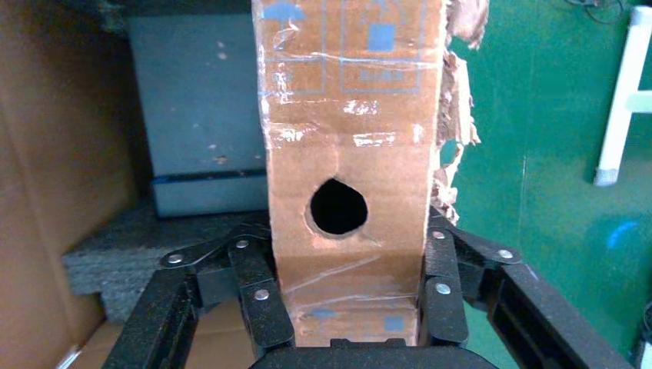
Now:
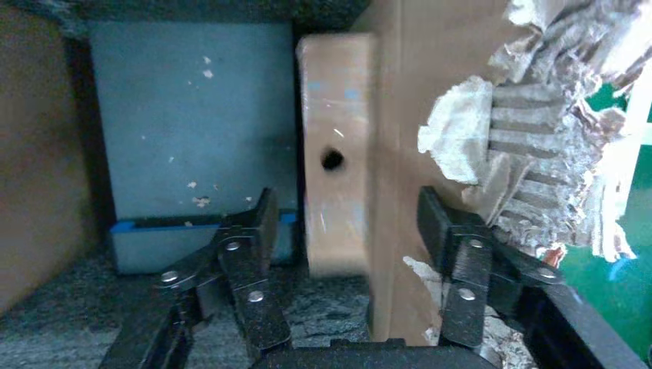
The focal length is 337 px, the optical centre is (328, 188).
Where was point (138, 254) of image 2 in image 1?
[172, 203]
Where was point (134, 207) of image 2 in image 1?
[167, 165]
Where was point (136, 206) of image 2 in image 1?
[169, 165]
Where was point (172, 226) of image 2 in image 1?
[198, 180]
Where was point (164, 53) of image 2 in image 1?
[187, 41]
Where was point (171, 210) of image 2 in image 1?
[196, 167]
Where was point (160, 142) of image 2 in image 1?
[186, 112]
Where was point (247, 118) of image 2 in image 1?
[253, 90]
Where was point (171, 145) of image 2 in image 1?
[195, 115]
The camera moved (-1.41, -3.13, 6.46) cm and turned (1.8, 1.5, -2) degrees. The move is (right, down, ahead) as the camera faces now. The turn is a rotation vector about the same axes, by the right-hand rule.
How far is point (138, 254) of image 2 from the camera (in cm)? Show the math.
Same point in image 1: (172, 203)
Lens distortion: small
Corrected for the turn = (172, 203) rotated by (-1.8, -1.5, 2) degrees = (160, 208)
Parallax in y = 208 - 254 = -46 px
Pixels from centre = 208 - 188 = 20 px
Depth = (focal length · move down - pixels from centre · move ahead) / parallax = (337 · (-3.13) - 20 · 6.46) / (-46) = (-1054.81 - 129.2) / (-46) = -1184.01 / (-46) = 25.7 cm
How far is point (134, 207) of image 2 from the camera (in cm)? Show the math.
Same point in image 1: (167, 165)
Lens distortion: small
Corrected for the turn = (167, 165) rotated by (-1.8, -1.5, 2) degrees = (157, 170)
Parallax in y = 170 - 207 = -37 px
Pixels from centre = 170 - 188 = -18 px
Depth = (focal length · move down - pixels from centre · move ahead) / parallax = (337 · (-3.13) - (-18) · 6.46) / (-37) = (-1054.81 - (-116.28)) / (-37) = -938.53 / (-37) = 25.4 cm
